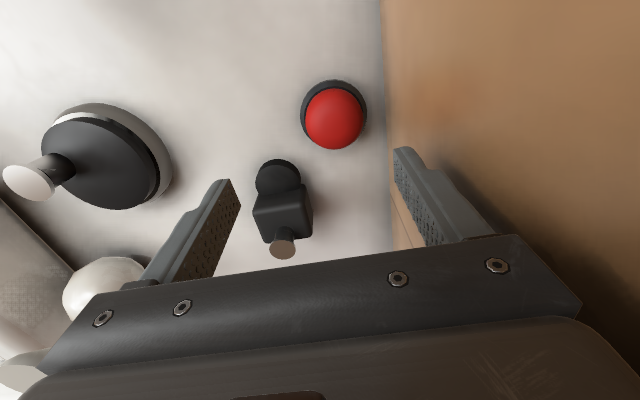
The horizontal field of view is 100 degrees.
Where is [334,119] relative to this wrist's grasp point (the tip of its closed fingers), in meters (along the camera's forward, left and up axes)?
(0.076, -0.017, 0.057)

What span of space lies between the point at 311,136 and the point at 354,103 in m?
0.047

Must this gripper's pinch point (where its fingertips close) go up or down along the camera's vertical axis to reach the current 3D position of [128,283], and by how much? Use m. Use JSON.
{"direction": "down", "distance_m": 0.039}

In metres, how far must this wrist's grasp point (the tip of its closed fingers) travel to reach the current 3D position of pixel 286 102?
0.131

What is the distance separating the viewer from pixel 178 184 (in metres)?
0.301

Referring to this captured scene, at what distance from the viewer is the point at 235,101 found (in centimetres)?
25.2

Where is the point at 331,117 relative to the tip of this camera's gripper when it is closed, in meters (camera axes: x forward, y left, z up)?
(0.075, -0.014, 0.058)

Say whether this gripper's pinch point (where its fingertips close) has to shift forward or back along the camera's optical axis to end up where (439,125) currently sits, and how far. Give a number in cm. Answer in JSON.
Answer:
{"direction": "back", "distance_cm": 2.2}

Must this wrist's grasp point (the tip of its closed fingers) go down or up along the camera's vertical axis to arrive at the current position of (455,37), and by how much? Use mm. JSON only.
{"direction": "up", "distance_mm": 50}

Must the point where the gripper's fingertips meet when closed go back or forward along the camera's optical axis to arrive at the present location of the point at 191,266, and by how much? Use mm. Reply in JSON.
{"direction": "back", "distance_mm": 49}

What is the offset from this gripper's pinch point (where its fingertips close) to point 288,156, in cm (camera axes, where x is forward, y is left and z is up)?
(13.1, 2.9, 3.4)

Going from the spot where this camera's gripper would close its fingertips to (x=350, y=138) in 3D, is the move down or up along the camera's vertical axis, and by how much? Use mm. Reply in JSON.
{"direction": "up", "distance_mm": 43}

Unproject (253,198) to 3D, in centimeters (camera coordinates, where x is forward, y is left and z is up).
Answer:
(31.2, 7.8, 0.2)

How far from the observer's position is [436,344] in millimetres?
45

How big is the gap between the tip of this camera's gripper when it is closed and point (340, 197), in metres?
0.162

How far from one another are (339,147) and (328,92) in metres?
0.049

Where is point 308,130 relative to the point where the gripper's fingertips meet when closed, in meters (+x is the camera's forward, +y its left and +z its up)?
(0.089, 0.006, 0.051)

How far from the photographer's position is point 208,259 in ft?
0.377

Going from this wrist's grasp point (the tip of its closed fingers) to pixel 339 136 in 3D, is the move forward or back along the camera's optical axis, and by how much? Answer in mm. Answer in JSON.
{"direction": "forward", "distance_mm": 84}

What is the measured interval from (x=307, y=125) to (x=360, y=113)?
0.156 feet
